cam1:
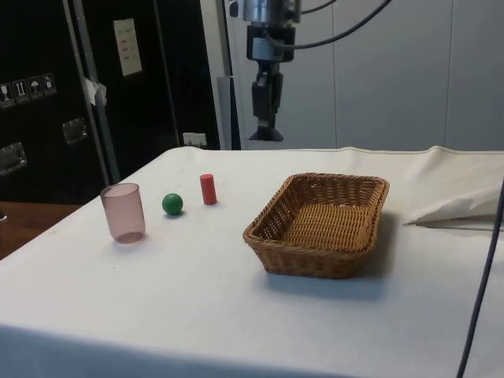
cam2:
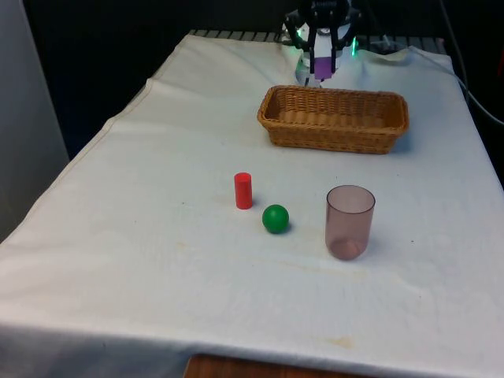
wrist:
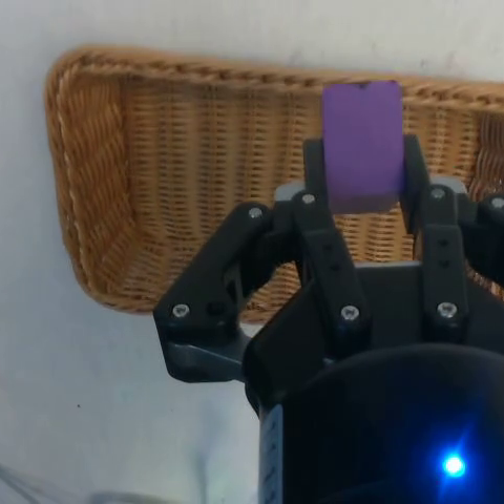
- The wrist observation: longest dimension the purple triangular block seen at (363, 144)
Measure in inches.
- 1.6 inches.
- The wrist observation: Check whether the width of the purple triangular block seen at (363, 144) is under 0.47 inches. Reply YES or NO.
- NO.
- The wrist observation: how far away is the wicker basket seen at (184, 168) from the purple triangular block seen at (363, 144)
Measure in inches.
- 10.1 inches.
